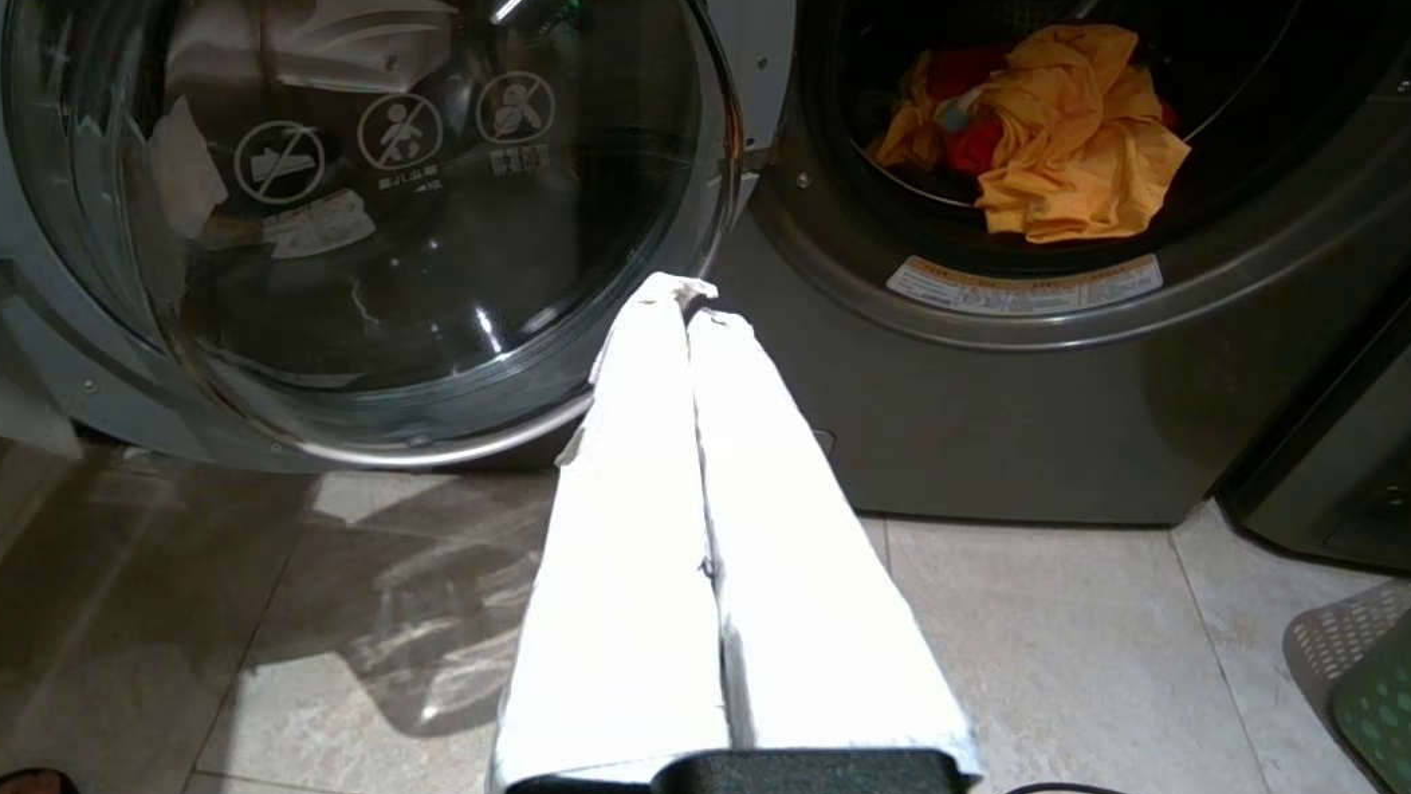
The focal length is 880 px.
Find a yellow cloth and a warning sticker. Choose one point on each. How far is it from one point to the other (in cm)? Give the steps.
Yellow cloth: pixel (1089, 156), depth: about 81.0 cm
Warning sticker: pixel (940, 286), depth: about 81.9 cm
Offset in the image plane: about 18.1 cm
Depth offset = 81.9 - 81.0 = 0.9 cm
Total distance = sqrt(offset in the image plane^2 + depth offset^2) = sqrt(18.1^2 + 0.9^2) = 18.1 cm
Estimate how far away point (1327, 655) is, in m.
0.91
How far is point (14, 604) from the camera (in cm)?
93.1
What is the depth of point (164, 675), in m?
0.88
